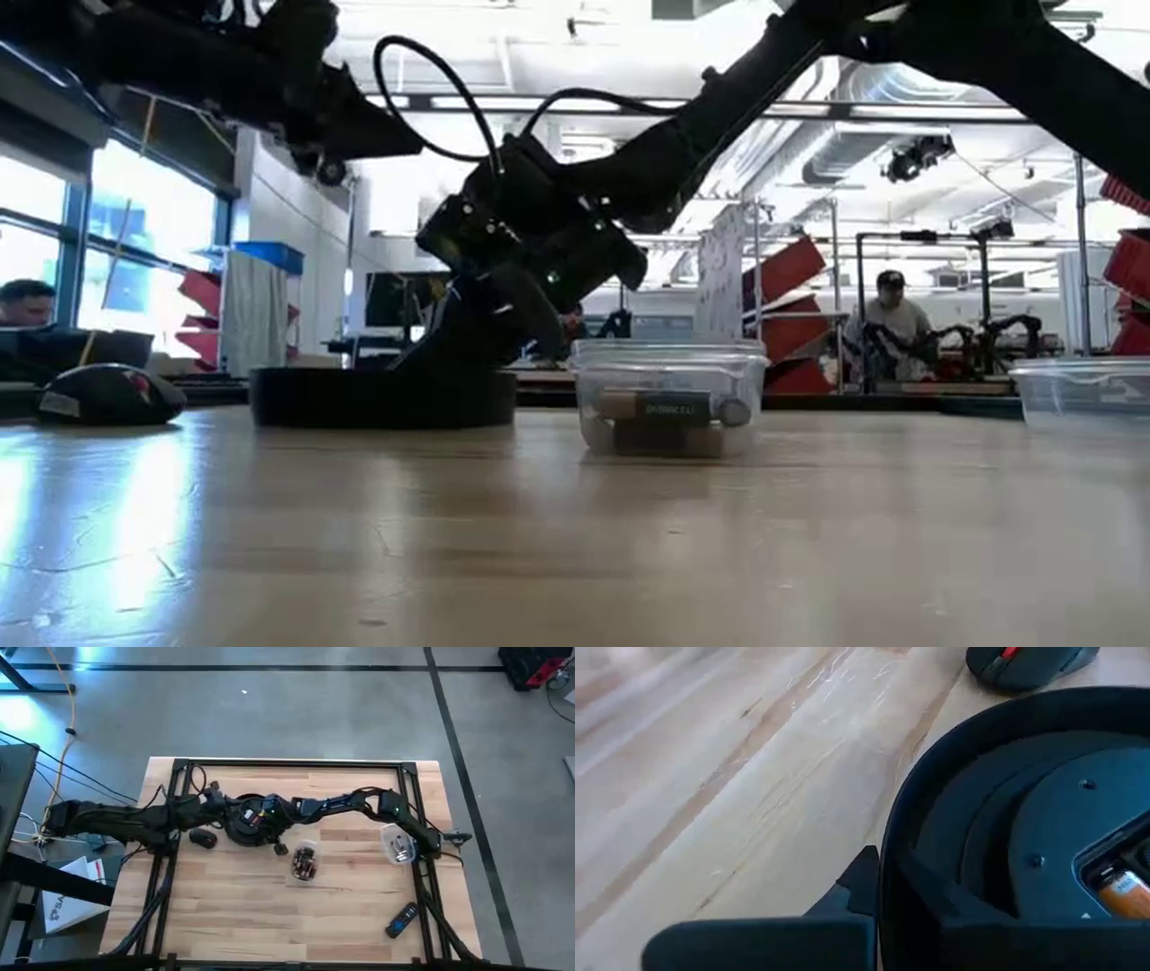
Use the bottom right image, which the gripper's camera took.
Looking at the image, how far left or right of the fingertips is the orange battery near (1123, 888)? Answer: Right by 72 mm.
